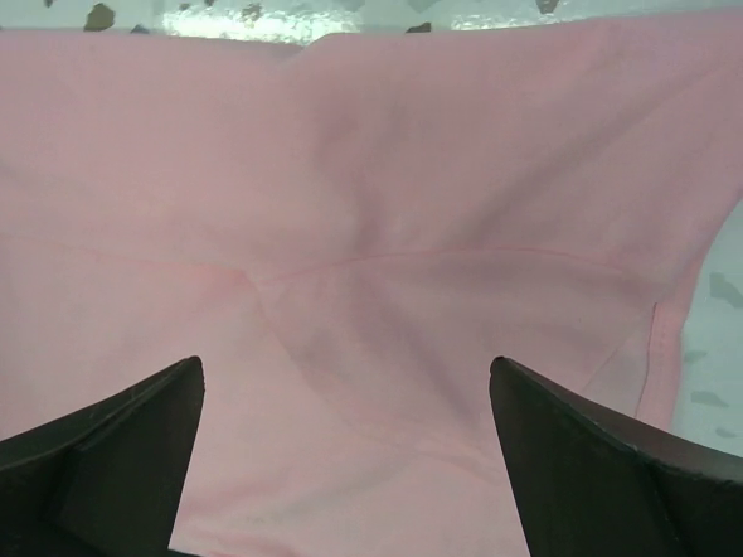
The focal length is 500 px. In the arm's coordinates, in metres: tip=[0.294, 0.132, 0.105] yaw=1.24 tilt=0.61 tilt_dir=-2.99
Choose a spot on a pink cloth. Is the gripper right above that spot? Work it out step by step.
Pink cloth: at (349, 219)
Going straight down, the gripper lands at: (410, 283)
Offset right in the picture: about -0.030 m
Offset up in the picture: about 0.029 m
Picture right, in the arm's axes = (cos(yaw), sin(yaw)) = (cos(1.24), sin(1.24)) = (0.325, 0.946)
Picture up, in the arm's axes = (-sin(yaw), cos(yaw)) = (-0.946, 0.325)
Move = offset right * picture right + offset up * picture up = -0.030 * (0.325, 0.946) + 0.029 * (-0.946, 0.325) = (-0.037, -0.019) m
Goal = tip + move = (0.294, 0.132) + (-0.037, -0.019) = (0.257, 0.113) m
Length of the move = sqrt((-0.037)^2 + (-0.019)^2) = 0.042 m
Lined up (within 0.02 m)? 0.042 >= 0.02, so no
